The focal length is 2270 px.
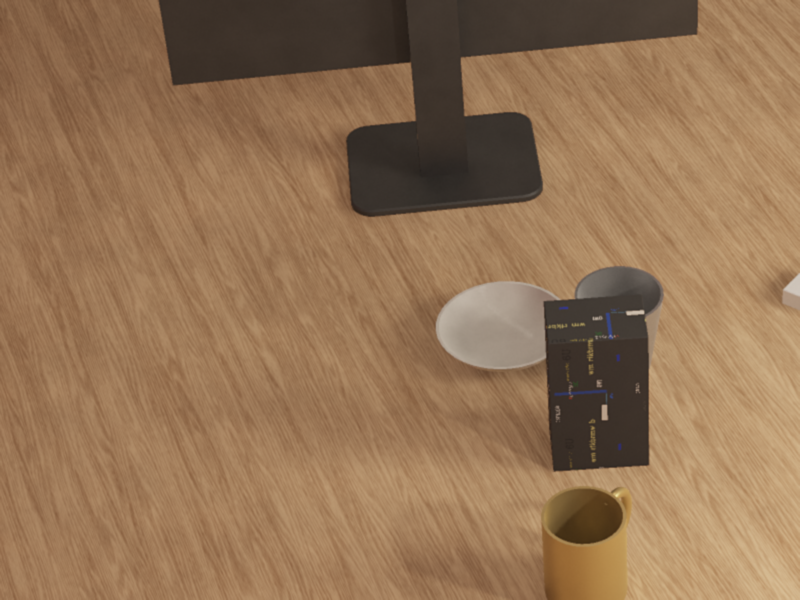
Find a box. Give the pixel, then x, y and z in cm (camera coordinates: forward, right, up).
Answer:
(597, 382), at (215.4, 18.8, -7.8)

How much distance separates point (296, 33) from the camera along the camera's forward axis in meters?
2.500

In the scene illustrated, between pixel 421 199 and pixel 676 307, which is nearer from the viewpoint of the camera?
pixel 676 307

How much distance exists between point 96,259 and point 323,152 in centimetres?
30.9

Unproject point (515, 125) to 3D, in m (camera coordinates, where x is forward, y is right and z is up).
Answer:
(2.668, 0.136, 0.205)

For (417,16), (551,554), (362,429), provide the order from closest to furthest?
(551,554) → (362,429) → (417,16)

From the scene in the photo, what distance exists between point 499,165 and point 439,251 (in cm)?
15.8

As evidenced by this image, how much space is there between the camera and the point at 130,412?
2.343 m

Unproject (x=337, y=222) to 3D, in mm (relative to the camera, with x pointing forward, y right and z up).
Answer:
(2565, -71, 88)

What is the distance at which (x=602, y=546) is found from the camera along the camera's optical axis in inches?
79.61

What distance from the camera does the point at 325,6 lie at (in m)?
2.480

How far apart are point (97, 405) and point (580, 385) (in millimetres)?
526

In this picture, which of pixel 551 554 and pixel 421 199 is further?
pixel 421 199

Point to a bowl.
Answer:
(496, 326)

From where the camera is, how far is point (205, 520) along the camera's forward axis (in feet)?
7.261

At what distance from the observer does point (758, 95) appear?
2.695 meters

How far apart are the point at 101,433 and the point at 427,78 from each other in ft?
1.790

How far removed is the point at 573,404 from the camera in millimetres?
2172

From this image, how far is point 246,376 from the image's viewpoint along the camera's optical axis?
2373 millimetres
